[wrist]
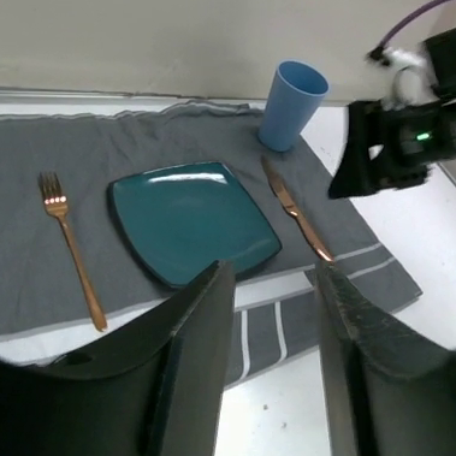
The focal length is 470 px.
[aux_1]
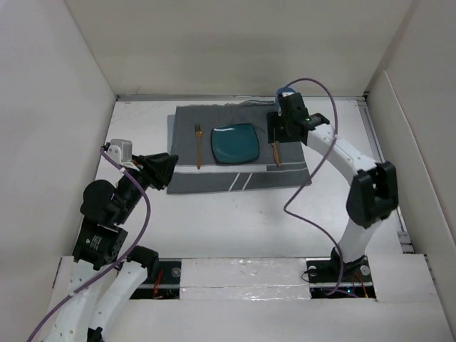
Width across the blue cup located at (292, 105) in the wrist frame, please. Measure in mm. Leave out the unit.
73

